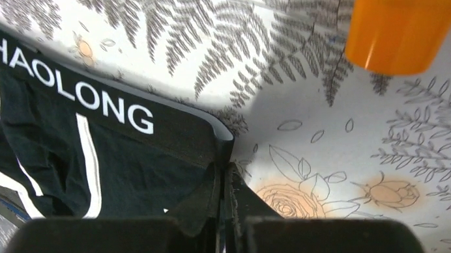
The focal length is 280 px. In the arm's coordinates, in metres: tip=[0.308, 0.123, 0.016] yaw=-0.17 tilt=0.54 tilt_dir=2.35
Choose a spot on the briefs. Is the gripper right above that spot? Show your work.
Briefs: pixel (109, 143)
Going straight down, the gripper lands at: (231, 156)
Error right in the picture: about -0.089 m
Error up in the picture: about -0.012 m, ignoring height (the point only appears above the landing spot because of the viewpoint)
Picture right, in the arm's axes = (cos(yaw), sin(yaw)) = (cos(-0.17), sin(-0.17)) = (0.986, -0.169)
Picture up, in the arm's axes = (-sin(yaw), cos(yaw)) = (0.169, 0.986)
Move = error right * picture right + error up * picture up = -0.089 * (0.986, -0.169) + (-0.012) * (0.169, 0.986) = (-0.090, 0.003) m
New position = tip + move = (0.308, 0.123) + (-0.090, 0.003) = (0.218, 0.126) m
Length of the move = sqrt((-0.090)^2 + 0.003^2) = 0.090 m
Lined up (within 0.02 m)? 0.090 >= 0.02, so no
